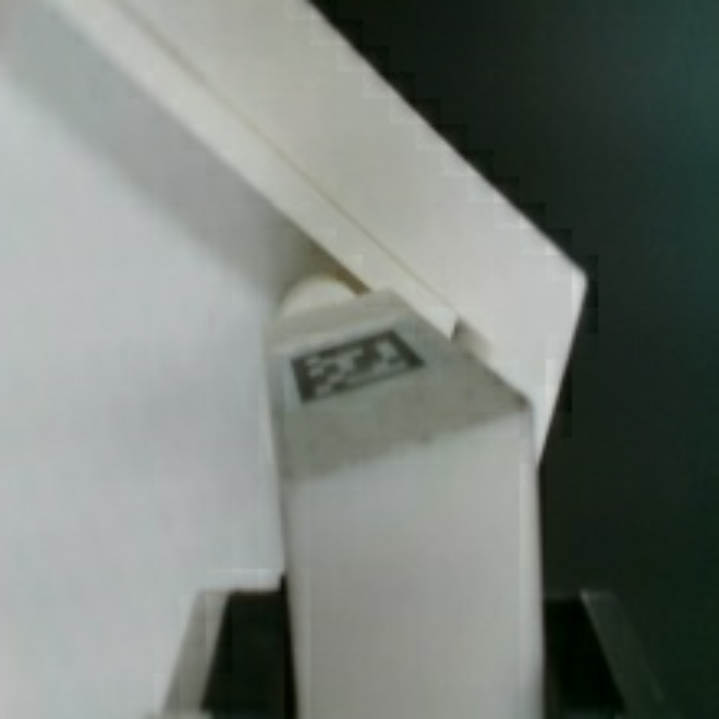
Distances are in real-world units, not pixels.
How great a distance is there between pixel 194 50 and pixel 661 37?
0.462ft

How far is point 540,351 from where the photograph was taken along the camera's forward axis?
13.6cm

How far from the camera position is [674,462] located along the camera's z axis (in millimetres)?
175

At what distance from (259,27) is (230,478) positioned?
71mm

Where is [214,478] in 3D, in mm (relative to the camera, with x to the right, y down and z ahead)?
(-42, 19, 150)

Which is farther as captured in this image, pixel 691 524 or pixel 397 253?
pixel 691 524

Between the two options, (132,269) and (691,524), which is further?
(691,524)

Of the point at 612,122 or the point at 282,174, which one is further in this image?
the point at 612,122

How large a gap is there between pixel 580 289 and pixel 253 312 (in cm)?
9.0

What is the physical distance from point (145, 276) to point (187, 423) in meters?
0.026

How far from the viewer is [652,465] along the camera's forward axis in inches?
6.84

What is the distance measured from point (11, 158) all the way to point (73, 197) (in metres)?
0.016

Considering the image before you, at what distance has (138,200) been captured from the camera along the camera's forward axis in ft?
0.463

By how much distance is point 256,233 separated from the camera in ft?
0.478

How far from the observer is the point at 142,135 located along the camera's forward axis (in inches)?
5.50

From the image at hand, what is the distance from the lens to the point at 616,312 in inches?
6.58

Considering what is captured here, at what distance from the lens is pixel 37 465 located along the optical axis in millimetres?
143

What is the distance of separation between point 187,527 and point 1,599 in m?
0.051

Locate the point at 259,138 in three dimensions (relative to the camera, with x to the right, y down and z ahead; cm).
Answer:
(-2.3, -2.9, 12.0)

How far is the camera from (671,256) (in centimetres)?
16.8

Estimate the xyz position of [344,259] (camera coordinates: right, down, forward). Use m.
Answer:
(-0.004, -0.014, 0.126)
